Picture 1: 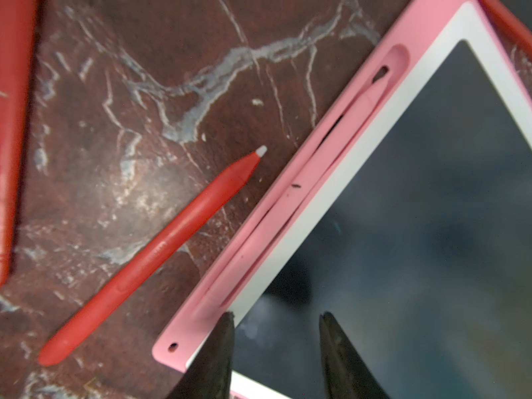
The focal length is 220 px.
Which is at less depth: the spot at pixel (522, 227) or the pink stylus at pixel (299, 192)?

pink stylus at pixel (299, 192)

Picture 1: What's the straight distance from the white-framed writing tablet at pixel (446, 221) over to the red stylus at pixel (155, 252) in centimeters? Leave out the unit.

13.2

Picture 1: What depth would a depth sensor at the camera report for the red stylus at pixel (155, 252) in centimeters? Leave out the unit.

8.8

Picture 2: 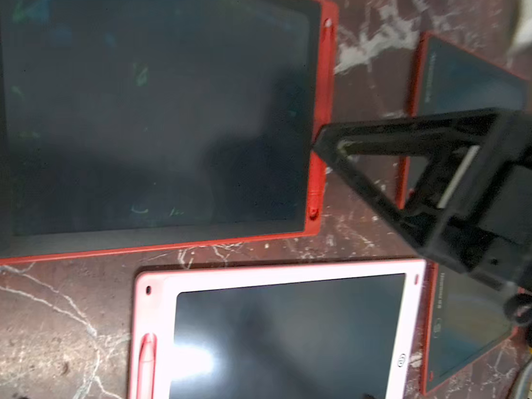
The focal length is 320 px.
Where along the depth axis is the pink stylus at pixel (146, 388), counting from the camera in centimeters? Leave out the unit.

16.7

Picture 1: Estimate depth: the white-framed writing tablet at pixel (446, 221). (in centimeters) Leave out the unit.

10.6

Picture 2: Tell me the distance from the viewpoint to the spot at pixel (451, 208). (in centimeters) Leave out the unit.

16.5

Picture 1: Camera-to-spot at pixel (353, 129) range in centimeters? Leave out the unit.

8.8

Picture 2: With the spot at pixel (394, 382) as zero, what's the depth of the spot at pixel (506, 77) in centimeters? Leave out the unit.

6.8

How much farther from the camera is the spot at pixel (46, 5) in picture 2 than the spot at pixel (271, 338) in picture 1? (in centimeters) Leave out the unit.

2.1

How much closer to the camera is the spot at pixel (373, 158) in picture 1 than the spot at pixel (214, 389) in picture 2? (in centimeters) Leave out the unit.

10.8

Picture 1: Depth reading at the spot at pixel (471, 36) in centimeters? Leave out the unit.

8.6

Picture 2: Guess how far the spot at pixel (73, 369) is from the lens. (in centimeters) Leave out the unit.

14.4

